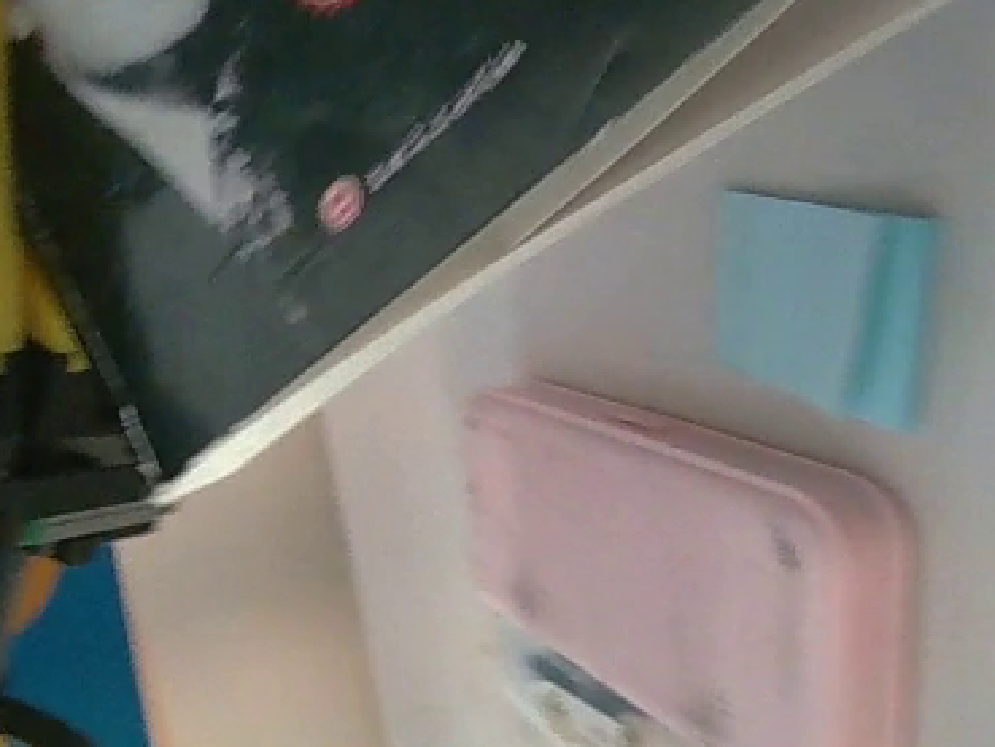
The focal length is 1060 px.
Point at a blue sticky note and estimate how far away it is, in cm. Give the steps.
Position in the image: (834, 306)
Edges: (810, 402), (837, 207)
Size in pixels = √((837 - 810)² + (402 - 207)²) = 197 px
Physical size ≈ 5.2 cm
Depth = focal length × physical size / size in pixels = 1060 × 5.2 / 197 = 28.0 cm
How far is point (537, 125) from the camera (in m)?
0.124
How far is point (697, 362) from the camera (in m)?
0.330
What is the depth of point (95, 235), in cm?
16.4
